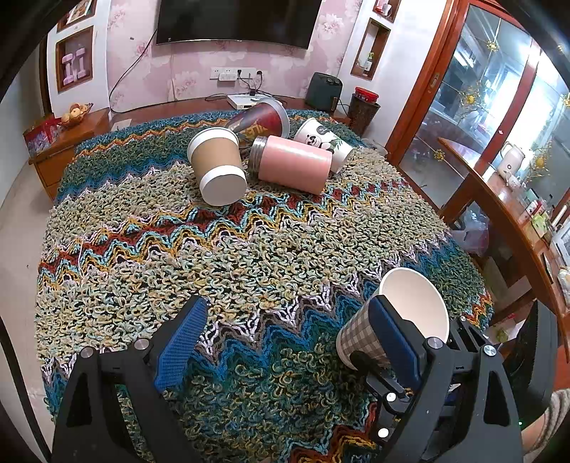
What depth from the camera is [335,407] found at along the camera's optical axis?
0.477ft

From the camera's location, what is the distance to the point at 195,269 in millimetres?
201

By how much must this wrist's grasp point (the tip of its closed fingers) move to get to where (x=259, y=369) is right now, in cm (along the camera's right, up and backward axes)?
(-2.2, -7.5, -2.8)

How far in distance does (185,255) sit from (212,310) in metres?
0.064

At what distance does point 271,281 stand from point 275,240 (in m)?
0.051

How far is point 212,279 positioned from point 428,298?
192mm

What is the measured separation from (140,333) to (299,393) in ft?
0.484

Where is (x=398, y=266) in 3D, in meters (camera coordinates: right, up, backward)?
(0.148, -0.038, -0.261)

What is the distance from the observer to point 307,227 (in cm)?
26.7

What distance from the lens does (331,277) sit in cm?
23.0

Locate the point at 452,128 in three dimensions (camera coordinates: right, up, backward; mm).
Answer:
(1591, 1050, -1437)

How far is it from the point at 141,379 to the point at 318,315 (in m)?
0.174

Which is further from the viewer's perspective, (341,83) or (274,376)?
(341,83)

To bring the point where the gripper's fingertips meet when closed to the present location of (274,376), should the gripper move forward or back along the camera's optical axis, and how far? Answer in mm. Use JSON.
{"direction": "forward", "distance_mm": 27}

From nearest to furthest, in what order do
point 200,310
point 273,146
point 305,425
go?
point 200,310 < point 305,425 < point 273,146

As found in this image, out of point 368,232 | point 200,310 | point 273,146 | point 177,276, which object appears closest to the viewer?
point 200,310

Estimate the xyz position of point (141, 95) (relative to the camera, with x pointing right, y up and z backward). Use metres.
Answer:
(-0.972, 0.957, -1.000)

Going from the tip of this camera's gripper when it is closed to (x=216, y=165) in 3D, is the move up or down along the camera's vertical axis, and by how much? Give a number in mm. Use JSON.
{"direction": "up", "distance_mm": 113}

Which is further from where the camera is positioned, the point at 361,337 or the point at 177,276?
the point at 177,276

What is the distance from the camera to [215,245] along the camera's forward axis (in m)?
0.225

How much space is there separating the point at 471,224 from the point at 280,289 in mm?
1263

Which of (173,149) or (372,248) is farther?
(173,149)

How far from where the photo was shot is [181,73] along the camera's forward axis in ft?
3.368

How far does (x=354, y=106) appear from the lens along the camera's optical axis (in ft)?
4.861

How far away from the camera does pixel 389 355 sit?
8.1cm

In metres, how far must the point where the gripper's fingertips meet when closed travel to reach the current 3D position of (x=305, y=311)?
0.082

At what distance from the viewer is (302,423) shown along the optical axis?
13.3cm
